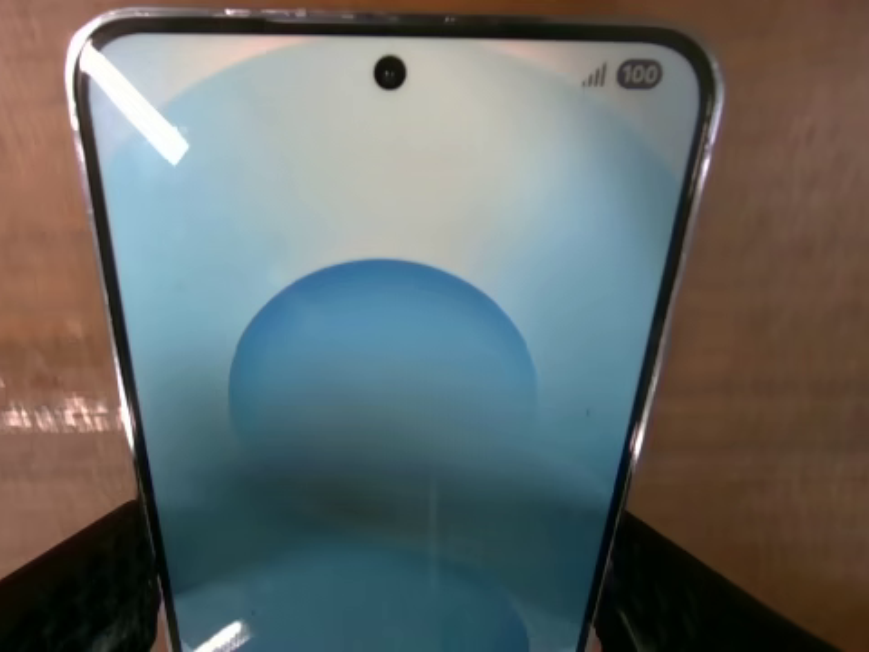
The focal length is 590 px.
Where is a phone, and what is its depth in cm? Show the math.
Pixel: (391, 189)
Opposite edges: (113, 330), (663, 330)
Size in pixels = 663 − 113 = 550 px
True size ≈ 7.1 cm
Depth = focal length × true size / size in pixels = 590 × 7.1 / 550 = 7.6 cm
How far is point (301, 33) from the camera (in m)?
0.063
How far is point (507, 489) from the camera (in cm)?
8.5
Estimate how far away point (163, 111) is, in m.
0.066
